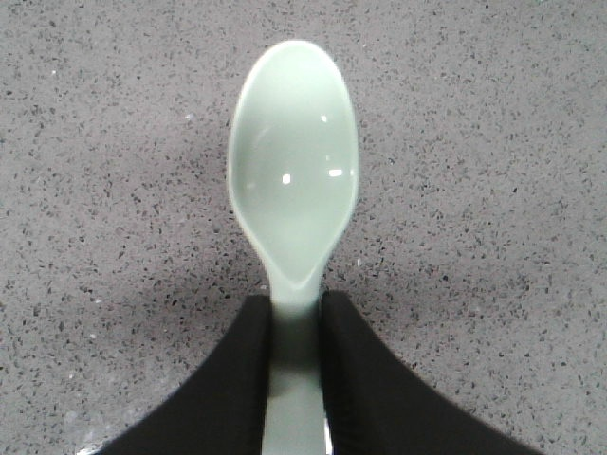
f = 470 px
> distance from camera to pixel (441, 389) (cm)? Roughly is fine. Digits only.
24
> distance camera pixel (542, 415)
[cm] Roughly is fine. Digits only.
24
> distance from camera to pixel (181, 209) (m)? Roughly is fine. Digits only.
0.25
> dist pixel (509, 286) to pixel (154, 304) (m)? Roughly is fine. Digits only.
0.19
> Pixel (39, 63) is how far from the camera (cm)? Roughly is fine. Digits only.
27
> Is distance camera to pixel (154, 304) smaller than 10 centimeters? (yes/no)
no
